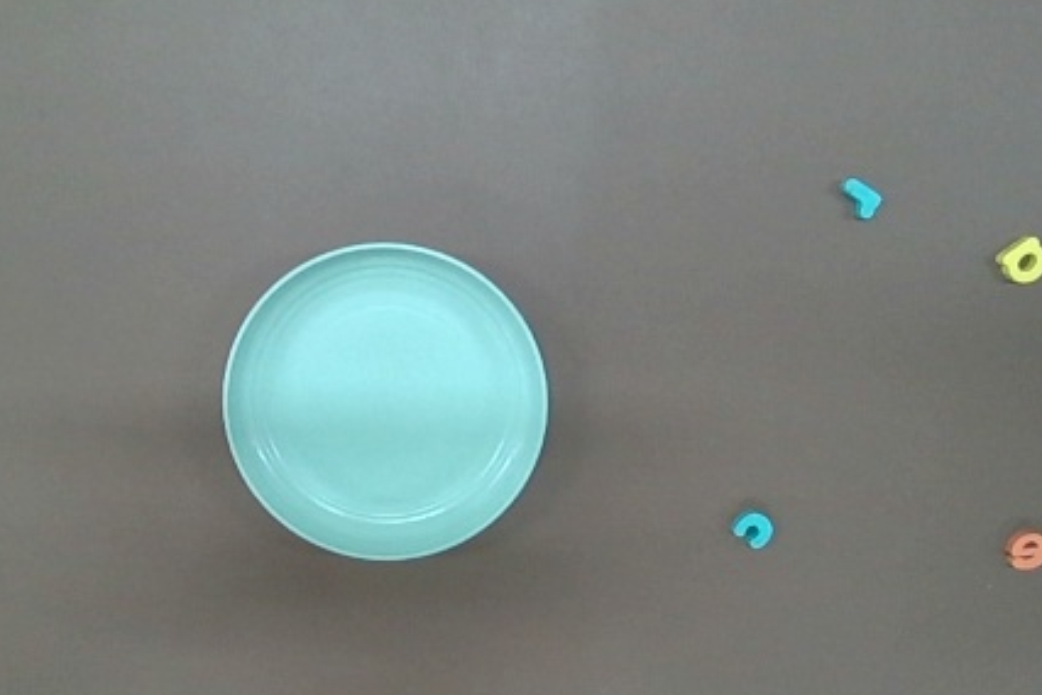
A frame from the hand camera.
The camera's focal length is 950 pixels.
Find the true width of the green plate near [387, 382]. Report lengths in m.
0.197
